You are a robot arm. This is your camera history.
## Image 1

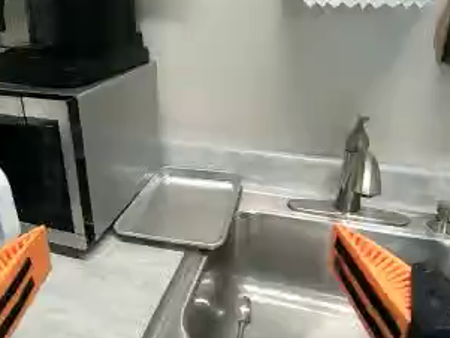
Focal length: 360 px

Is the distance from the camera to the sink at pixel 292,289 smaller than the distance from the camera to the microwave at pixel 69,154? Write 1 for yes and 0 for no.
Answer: 0
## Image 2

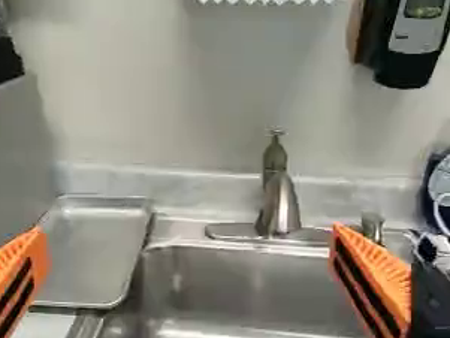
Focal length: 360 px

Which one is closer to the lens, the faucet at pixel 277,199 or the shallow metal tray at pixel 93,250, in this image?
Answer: the faucet
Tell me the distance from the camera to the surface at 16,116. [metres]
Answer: 0.603 m
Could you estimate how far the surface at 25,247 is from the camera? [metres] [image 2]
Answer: 0.152 m
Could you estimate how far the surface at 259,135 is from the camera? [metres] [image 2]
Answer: 0.763 m
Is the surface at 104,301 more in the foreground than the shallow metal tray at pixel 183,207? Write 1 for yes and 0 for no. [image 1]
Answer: 1
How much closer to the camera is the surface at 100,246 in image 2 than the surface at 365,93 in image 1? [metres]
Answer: 0.130 m
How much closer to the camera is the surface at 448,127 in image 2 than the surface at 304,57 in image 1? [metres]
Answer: 0.110 m
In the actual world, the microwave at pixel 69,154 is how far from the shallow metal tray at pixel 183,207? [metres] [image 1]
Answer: 0.339 m
